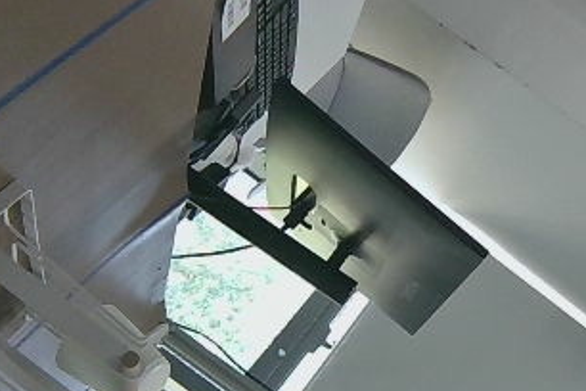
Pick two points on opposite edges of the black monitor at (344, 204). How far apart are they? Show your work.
Actual size ≈ 31.2 cm
Opposite edges: (267, 138), (449, 293)
Apparent size = √((449 − 267)² + (293 − 138)²) = 239 px
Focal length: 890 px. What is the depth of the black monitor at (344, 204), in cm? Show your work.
Distance = focal length × actual size / apparent size = 890 × 31.2 / 239 = 116.2 cm
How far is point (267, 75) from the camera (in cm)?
137.3
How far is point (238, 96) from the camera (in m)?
1.276
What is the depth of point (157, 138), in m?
0.909
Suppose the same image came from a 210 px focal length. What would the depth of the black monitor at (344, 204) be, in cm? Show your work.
Distance = focal length × actual size / apparent size = 210 × 31.2 / 239 = 27.4 cm
